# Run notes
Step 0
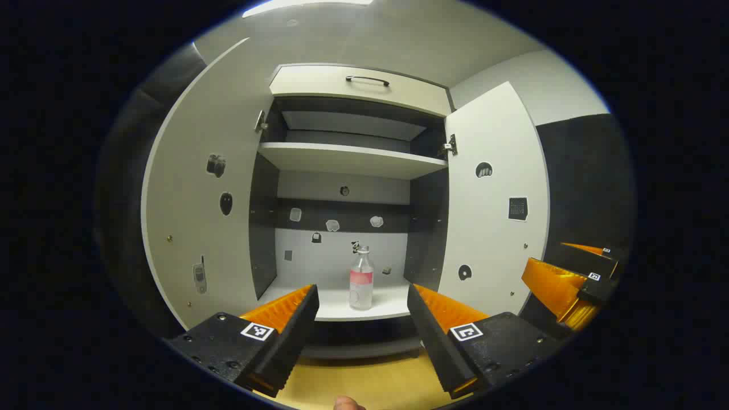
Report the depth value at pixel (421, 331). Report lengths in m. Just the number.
0.09

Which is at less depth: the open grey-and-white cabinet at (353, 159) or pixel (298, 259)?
open grey-and-white cabinet at (353, 159)

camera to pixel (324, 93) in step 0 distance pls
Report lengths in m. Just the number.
0.36

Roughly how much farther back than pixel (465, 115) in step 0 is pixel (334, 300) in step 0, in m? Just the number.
0.10

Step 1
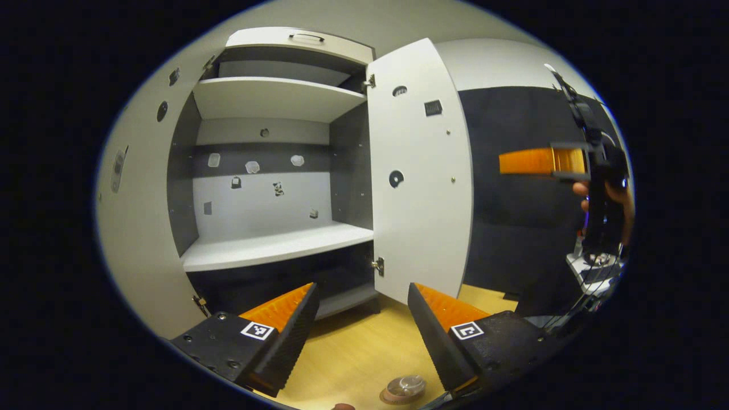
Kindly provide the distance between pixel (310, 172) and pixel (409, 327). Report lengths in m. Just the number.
0.64

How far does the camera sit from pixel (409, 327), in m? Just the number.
0.40

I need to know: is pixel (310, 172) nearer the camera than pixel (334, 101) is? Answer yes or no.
No.

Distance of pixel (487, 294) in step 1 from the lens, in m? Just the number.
0.46

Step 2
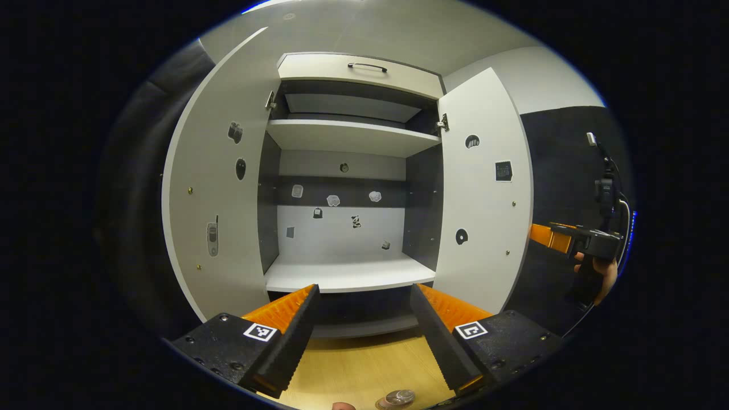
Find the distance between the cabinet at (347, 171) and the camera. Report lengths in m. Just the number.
0.64

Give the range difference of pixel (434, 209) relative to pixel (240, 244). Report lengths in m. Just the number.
0.25

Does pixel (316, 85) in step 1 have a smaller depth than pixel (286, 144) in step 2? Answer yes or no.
Yes.

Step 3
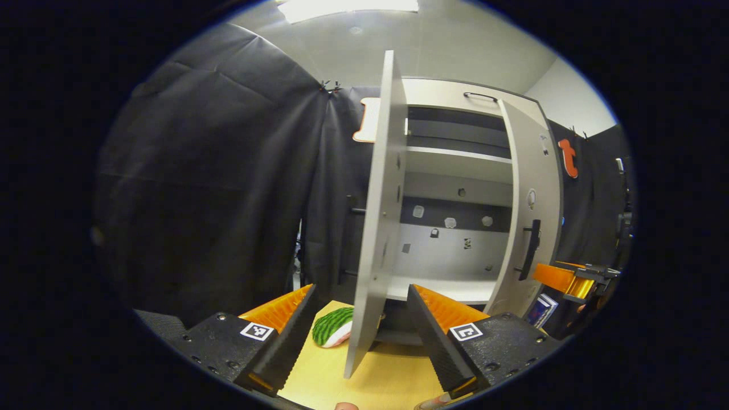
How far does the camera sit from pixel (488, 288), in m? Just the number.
0.43

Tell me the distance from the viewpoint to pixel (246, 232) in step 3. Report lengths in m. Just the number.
0.44

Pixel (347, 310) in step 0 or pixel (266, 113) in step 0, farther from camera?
pixel (347, 310) in step 0

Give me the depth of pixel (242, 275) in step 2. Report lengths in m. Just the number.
0.23

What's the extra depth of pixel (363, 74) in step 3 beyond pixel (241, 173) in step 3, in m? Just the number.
0.44

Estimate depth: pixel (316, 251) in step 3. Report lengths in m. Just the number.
0.73

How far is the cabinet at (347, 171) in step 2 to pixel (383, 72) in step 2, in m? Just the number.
0.41

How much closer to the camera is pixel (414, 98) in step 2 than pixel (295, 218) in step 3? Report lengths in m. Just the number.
0.21

